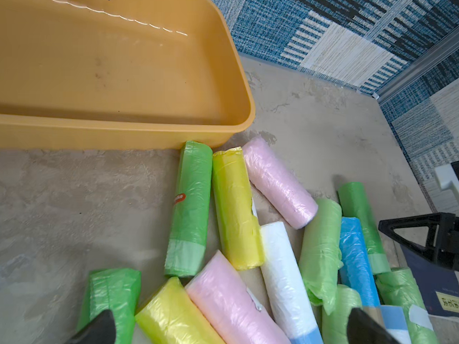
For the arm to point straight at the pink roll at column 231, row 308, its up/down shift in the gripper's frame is 4 in down.
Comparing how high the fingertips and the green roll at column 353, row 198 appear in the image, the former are lower.
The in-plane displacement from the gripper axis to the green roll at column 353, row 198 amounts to 8 in to the right and 5 in down.
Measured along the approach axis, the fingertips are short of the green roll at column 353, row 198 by 12 in.
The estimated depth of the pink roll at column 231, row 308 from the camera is 9 in.
